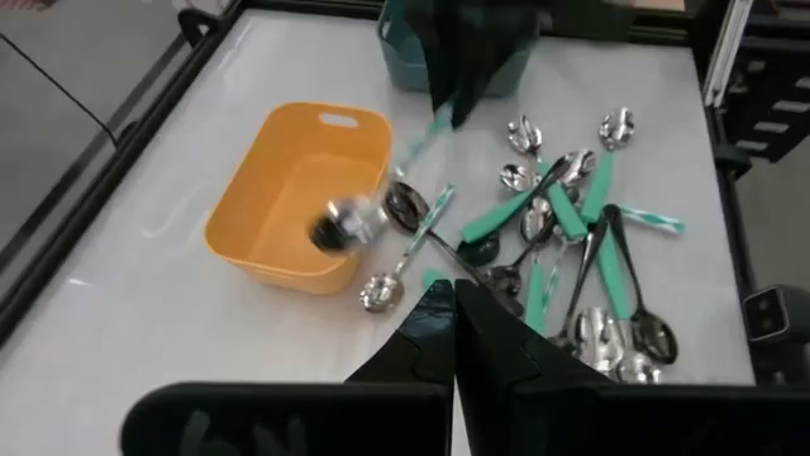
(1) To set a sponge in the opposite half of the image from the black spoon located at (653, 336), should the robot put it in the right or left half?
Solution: left
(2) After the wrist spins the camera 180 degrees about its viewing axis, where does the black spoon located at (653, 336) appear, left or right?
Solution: left
